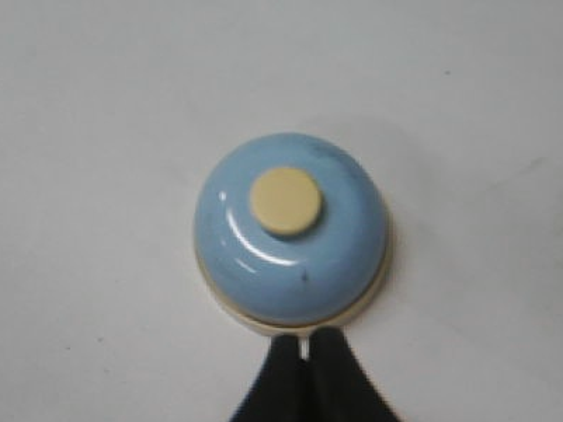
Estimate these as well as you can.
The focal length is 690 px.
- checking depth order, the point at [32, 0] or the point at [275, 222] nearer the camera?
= point at [275, 222]
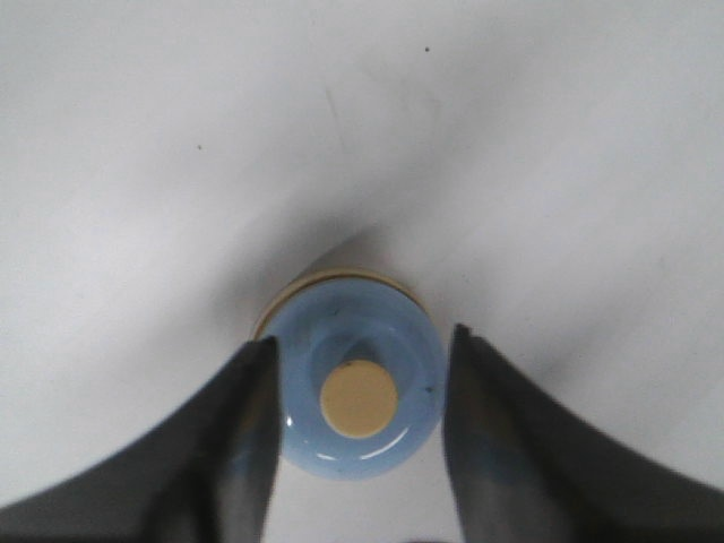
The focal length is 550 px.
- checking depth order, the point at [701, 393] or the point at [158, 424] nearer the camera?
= point at [158, 424]
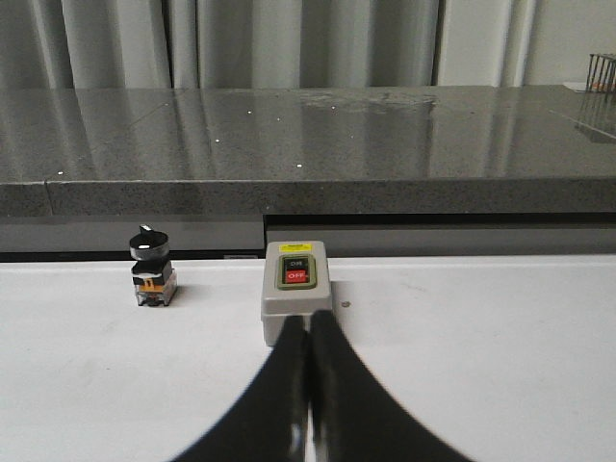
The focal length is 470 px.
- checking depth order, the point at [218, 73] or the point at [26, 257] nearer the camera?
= point at [26, 257]
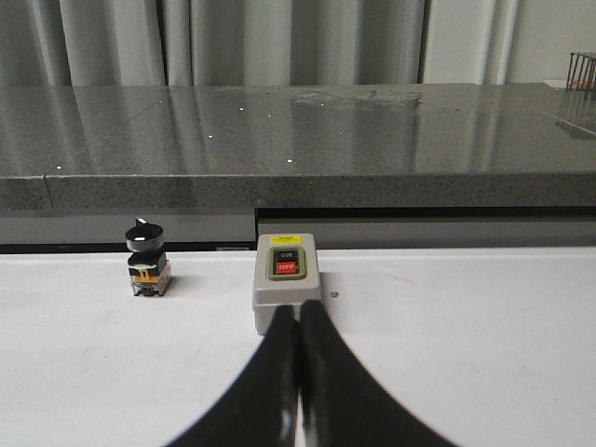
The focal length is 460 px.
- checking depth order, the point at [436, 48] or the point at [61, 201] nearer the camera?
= point at [61, 201]
